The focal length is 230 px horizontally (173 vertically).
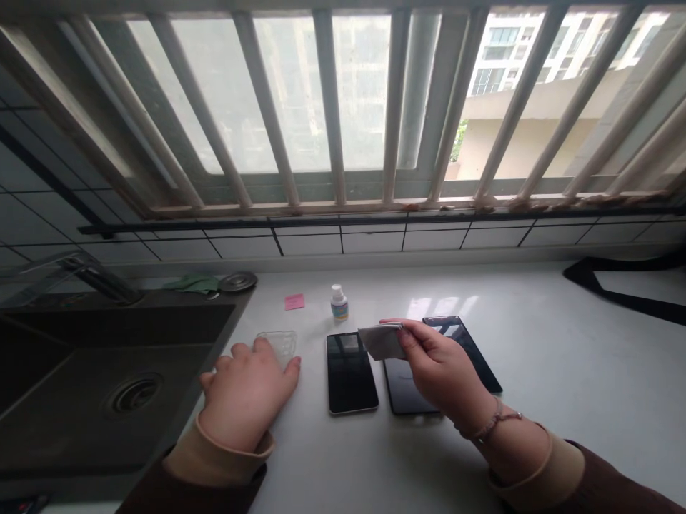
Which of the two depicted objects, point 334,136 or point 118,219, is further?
point 118,219

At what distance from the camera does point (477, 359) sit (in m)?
0.35

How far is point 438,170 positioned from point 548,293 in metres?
0.43

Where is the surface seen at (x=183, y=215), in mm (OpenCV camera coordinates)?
(-329, -115, 497)

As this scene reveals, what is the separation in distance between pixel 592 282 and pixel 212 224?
34.13 inches

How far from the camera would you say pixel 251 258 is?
596 millimetres

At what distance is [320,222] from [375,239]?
0.14 metres

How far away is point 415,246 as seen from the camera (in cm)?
55.9

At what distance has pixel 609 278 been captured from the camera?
1.518 feet

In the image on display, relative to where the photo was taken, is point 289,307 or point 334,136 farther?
point 289,307

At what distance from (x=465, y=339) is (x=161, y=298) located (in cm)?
65.6

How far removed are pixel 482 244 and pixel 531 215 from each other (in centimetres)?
12.8

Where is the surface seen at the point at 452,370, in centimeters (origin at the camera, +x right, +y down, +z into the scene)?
(12.0, 16.6, 24.2)

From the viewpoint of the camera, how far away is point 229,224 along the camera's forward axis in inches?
20.27

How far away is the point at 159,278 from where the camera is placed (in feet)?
1.95

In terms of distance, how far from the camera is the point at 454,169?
2502mm

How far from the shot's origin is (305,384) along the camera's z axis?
0.35m

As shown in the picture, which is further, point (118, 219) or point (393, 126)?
point (118, 219)

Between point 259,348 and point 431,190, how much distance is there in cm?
50.0

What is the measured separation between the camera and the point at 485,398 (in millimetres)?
227

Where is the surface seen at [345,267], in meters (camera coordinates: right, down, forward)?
(0.008, 0.036, 0.591)
